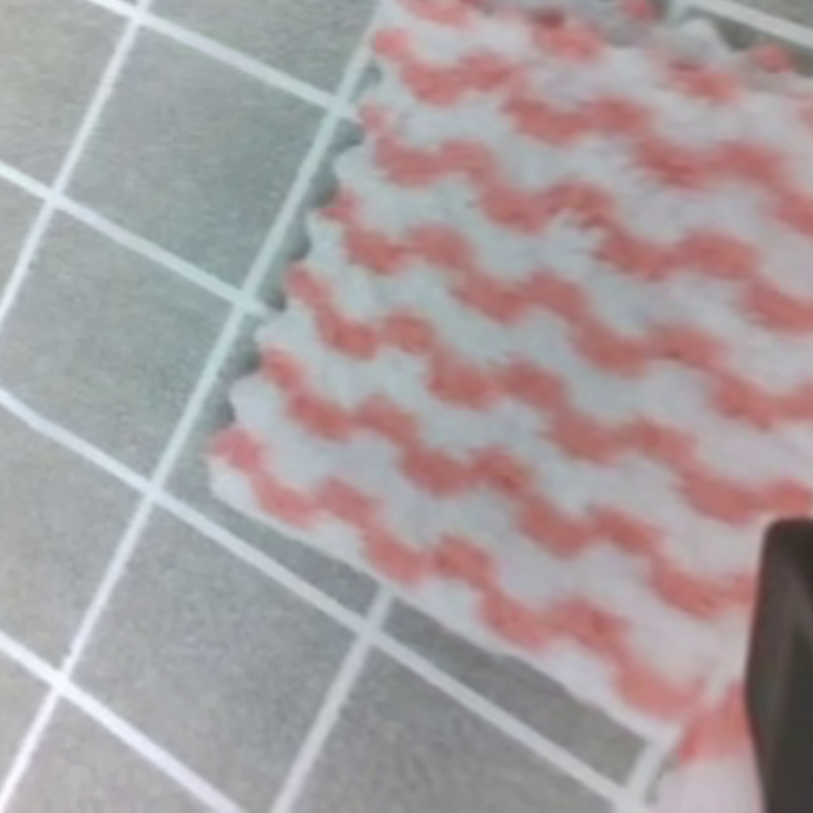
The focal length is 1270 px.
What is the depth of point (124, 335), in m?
0.24
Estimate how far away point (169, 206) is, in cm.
23.7
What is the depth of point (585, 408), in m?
0.20
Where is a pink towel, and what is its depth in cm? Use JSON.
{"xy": [639, 293], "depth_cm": 20.1}
